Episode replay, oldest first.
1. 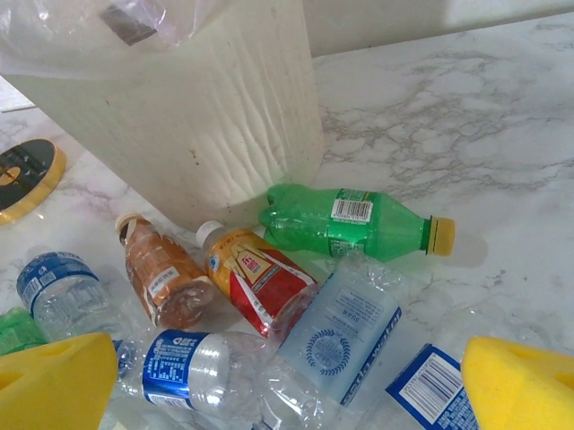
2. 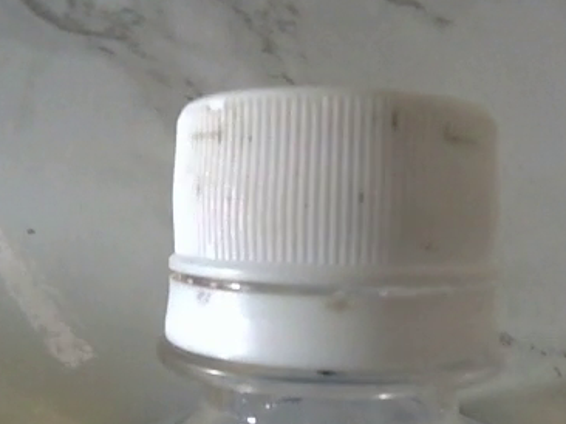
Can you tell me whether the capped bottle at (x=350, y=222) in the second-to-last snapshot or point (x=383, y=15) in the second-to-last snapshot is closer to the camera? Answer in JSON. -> {"value": "capped bottle at (x=350, y=222) in the second-to-last snapshot"}
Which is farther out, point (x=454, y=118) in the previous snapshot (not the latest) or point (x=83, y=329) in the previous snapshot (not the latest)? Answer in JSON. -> {"value": "point (x=454, y=118) in the previous snapshot (not the latest)"}
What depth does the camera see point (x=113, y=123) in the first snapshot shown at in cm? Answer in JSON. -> {"value_cm": 23.8}
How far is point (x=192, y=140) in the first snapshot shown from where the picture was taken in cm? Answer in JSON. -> {"value_cm": 25.7}
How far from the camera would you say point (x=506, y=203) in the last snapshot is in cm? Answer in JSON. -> {"value_cm": 9.1}
